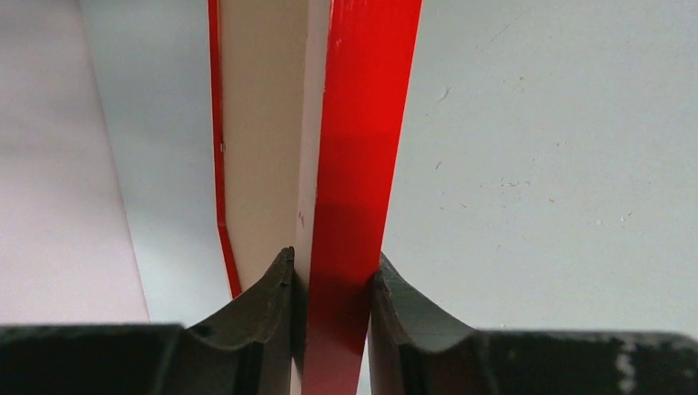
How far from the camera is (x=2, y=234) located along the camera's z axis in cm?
44.3

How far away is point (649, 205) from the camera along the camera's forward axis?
25.3cm

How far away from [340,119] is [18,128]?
1.693 ft

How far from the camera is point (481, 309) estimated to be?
1.101 ft

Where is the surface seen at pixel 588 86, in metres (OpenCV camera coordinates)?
(0.150, -0.069, 0.248)

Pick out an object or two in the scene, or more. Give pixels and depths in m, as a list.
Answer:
- red rail (357, 168): 0.096 m

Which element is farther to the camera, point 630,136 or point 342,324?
point 630,136

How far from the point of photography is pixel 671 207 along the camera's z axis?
0.248 m

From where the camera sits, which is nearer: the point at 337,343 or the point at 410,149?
the point at 337,343

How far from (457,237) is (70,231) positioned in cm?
49.8

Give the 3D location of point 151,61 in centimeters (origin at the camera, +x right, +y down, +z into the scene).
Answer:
(-22.2, -15.3, 43.4)

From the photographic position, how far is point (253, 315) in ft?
0.267

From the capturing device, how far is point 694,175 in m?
0.237

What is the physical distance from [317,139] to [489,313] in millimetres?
295

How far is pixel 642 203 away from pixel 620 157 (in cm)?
3.3

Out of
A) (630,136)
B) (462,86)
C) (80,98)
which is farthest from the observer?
(80,98)

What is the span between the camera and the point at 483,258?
12.55 inches

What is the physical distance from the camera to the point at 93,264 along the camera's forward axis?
54.5 cm
